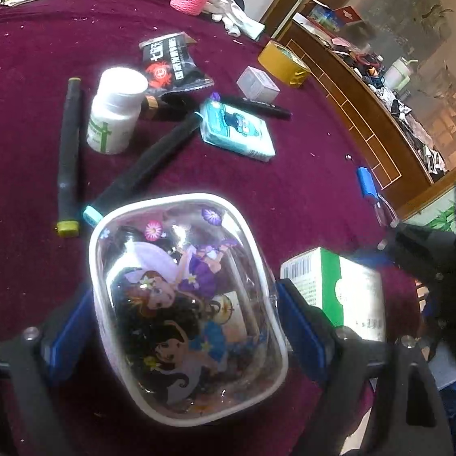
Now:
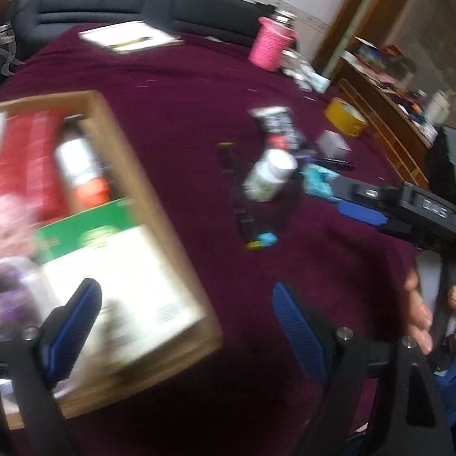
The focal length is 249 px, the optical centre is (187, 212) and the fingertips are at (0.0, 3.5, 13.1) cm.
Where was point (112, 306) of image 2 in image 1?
out of view
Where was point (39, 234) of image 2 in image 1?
out of view
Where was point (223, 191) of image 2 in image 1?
[51, 143]
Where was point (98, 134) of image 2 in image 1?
out of view
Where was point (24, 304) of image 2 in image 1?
out of view
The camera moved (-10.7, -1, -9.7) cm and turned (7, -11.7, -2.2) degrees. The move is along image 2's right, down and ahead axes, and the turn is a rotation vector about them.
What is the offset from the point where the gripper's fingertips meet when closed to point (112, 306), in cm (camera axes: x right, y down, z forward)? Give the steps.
Same point in image 1: out of view, so can't triangulate
Depth ≈ 13.3 cm
Right of the camera ≈ -4.4 cm
Down from the camera ≈ 5.5 cm
Offset = (right, down, depth) − fingertips = (-4.4, 5.5, 13.3) − (0.0, 3.5, 13.1) = (-4.4, 2.0, 0.2) cm
Between the fingers? no
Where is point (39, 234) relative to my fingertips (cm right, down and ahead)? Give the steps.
Same point in image 1: out of view, so can't triangulate
Depth ≈ 14.0 cm
Right of the camera ≈ -9.6 cm
Down from the camera ≈ 1.4 cm
Offset = (right, down, depth) − fingertips = (-9.6, 1.4, 14.0) − (0.0, 3.5, 13.1) = (-9.6, -2.1, 0.9) cm
Between the fingers? no
